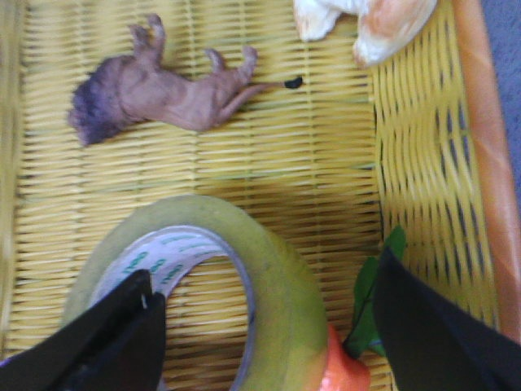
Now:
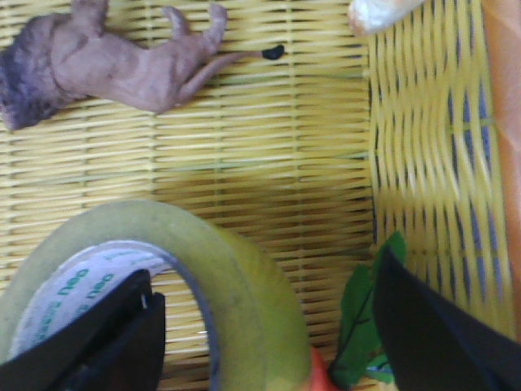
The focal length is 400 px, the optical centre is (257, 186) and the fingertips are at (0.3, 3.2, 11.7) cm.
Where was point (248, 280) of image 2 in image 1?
[276, 252]
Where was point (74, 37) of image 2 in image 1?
[138, 73]
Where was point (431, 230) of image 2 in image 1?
[428, 225]
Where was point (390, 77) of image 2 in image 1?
[390, 101]
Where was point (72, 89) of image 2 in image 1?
[134, 113]
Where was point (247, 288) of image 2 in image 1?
[276, 256]
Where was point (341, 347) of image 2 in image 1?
[354, 325]
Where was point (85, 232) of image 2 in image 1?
[147, 221]
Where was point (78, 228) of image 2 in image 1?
[141, 218]
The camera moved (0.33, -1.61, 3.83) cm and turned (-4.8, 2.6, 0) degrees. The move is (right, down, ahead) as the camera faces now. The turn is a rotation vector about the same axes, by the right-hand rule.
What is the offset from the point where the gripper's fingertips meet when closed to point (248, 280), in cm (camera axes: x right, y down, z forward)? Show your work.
Match in image 1: (276, 252)
Lens distortion: small
Corrected for the turn = (276, 252) rotated by (4.8, -2.6, 0) degrees = (258, 218)
Parallax in y = 218 - 280 = -62 px
Pixels from centre = 218 - 186 = 32 px
Depth = (focal length · move down - pixels from centre · move ahead) / parallax = (400 · (-1.61) - 32 · 3.83) / (-62) = (-644 - 122.56) / (-62) = -766.56 / (-62) = 12.4 cm
Right of the camera = (x - centre x) · depth / focal length = (248 - 257) · 12.4 / 400 = -0.3 cm
Down from the camera = (y - centre y) · depth / focal length = (280 - 186) · 12.4 / 400 = 2.9 cm
Offset = (right, down, depth) - fingertips = (-0.3, 2.9, 12.4) - (0.3, 3.2, 11.7) = (-0.6, -0.3, 0.7) cm
Between the fingers? maybe
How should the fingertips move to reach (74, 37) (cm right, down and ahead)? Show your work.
Match in image 1: (138, 73)
Lens distortion: small
Corrected for the turn = (138, 73) rotated by (4.8, -2.6, 0) degrees = (114, 34)
Parallax in x = 114 - 74 = 40 px
Pixels from centre = 114 - 257 = -143 px
Depth = (focal length · move right - pixels from centre · move ahead) / parallax = (400 · 0.33 - (-143) · 3.83) / 40 = (132 - (-547.69)) / 40 = 679.69 / 40 = 17.0 cm
Right of the camera ≈ -7.7 cm
Down from the camera ≈ -6.2 cm
Offset = (right, down, depth) - fingertips = (-7.7, -6.2, 17.0) - (0.3, 3.2, 11.7) = (-8.0, -9.4, 5.3) cm
Between the fingers? no
